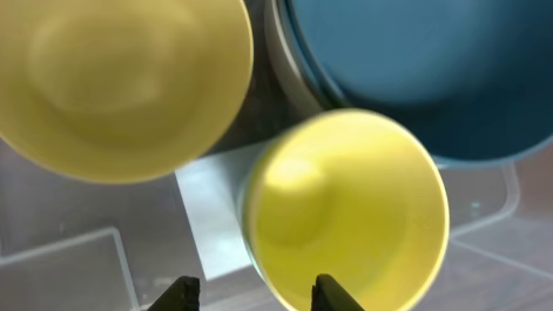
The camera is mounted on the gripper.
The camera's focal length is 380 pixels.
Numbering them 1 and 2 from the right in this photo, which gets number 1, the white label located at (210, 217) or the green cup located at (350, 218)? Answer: The green cup.
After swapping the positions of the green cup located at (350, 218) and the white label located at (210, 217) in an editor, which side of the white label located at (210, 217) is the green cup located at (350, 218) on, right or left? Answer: Left.
